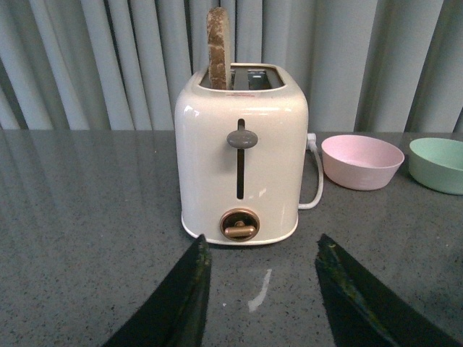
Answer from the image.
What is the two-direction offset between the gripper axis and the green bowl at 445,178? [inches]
right 11.4 in, down 5.1 in
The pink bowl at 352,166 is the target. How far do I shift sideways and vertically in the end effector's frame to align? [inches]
right 6.1 in, down 4.4 in
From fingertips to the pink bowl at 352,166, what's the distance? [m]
0.329 m
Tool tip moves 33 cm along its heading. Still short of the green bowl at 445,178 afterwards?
no
